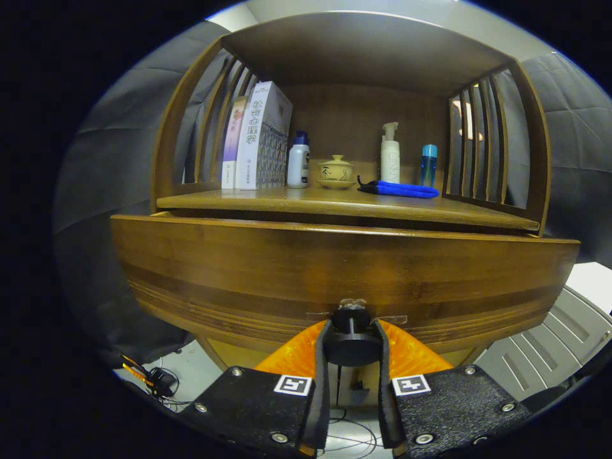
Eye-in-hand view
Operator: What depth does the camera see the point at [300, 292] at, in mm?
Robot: 153 mm.
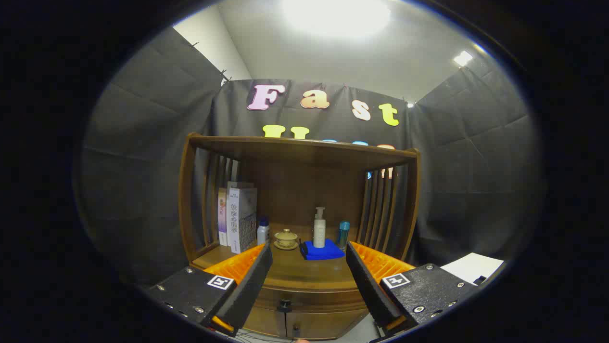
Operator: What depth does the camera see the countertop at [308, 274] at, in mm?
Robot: 340 mm.
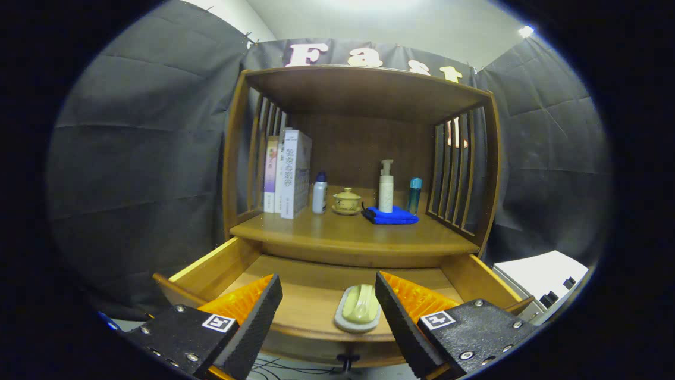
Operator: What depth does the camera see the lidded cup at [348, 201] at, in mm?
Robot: 547 mm.
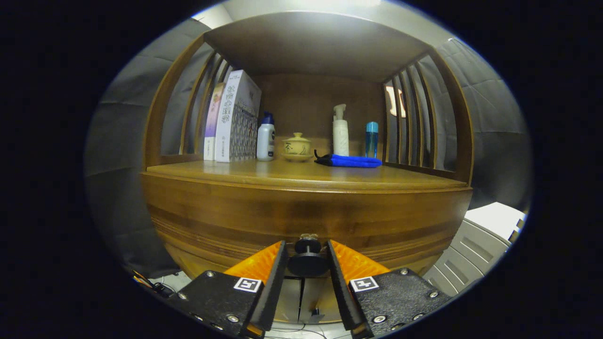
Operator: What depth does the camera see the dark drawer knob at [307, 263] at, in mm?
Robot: 113 mm.
